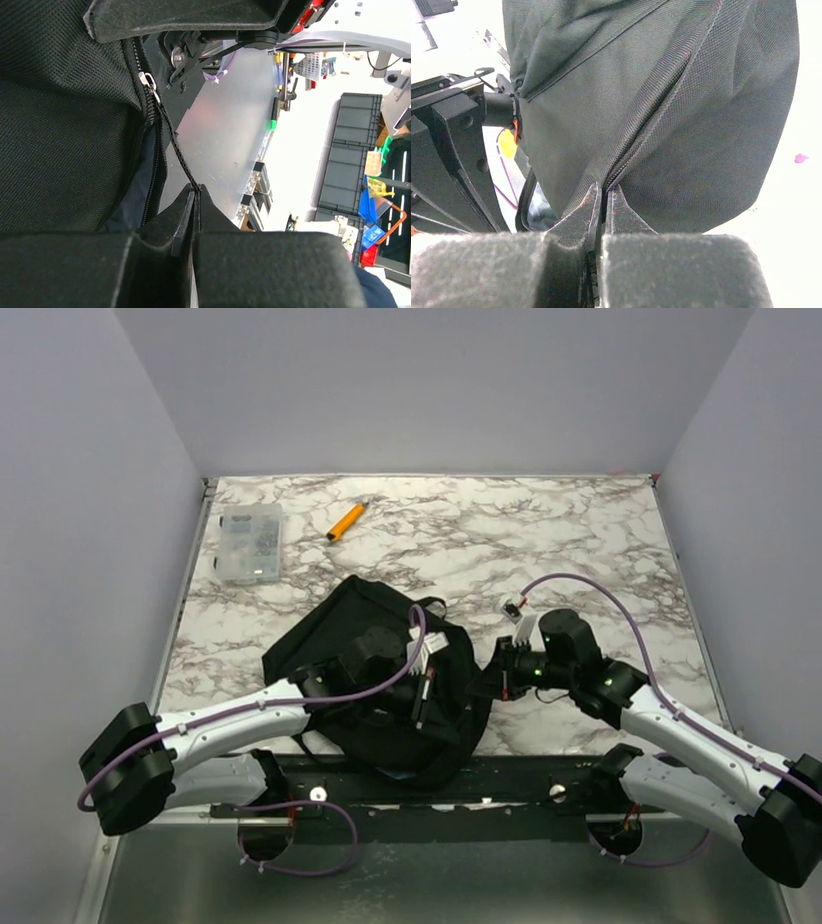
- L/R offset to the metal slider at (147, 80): left 2 centimeters
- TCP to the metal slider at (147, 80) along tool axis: 2 centimeters
